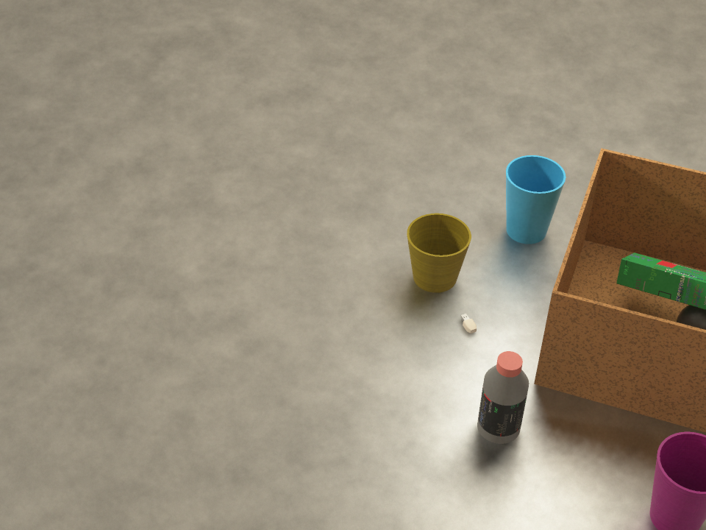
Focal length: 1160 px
(1) I need the depth offset of the cup at (529, 205) relative to the bottle at (503, 400), please. Answer in meters.
Solution: 0.26 m, approximately.
(2) Depth estimate for the surface at (540, 365), please. Answer in meters.
Solution: The depth is 1.49 m.
(3) Tell me if the plug at (468, 324) is nearer to the camera than 0.66 m. True or false?
Solution: false
(4) What depth does the camera see the surface at (184, 61) at (meters)?
Solution: Somewhere near 2.03 m.
(5) What's the distance to the surface at (501, 386) from the camera position (meters)?
Solution: 1.38 m.
